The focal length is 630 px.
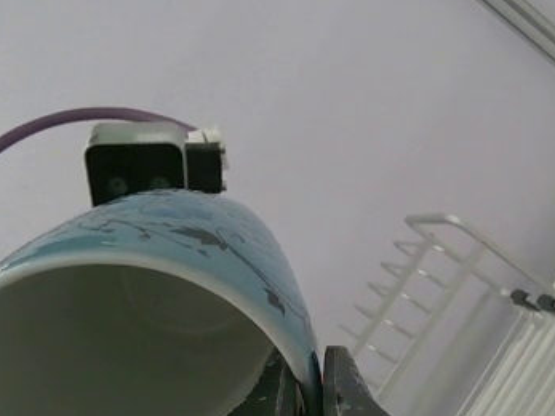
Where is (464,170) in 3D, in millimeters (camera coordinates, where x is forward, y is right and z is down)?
(872, 263, -53)

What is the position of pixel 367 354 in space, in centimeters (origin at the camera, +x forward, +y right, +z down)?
(85.2, 12.5, 20.3)

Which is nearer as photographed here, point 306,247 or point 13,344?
point 13,344

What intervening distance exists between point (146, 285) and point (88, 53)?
27.30 inches

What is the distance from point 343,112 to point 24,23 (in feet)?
1.344

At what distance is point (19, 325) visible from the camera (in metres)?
0.149

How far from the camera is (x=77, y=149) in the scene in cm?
82.1

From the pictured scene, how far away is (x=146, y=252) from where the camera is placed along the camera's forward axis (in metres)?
0.116

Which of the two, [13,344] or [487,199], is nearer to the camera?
[13,344]

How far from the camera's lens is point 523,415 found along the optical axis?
2.285 feet

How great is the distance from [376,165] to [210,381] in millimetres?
699

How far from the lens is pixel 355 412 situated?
0.098 m

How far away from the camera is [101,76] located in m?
0.824

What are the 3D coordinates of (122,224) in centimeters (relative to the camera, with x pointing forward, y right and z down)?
(13.0, -3.1, 0.4)

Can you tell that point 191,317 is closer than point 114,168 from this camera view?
Yes

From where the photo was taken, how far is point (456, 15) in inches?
34.43

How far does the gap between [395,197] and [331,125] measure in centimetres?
13.1

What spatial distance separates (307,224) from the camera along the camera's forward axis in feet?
2.776

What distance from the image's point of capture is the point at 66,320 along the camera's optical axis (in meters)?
0.167

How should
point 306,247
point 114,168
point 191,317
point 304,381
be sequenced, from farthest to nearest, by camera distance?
point 306,247
point 114,168
point 191,317
point 304,381

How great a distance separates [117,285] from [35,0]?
729mm

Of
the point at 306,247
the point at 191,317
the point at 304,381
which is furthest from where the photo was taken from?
the point at 306,247

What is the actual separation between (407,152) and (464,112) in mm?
101
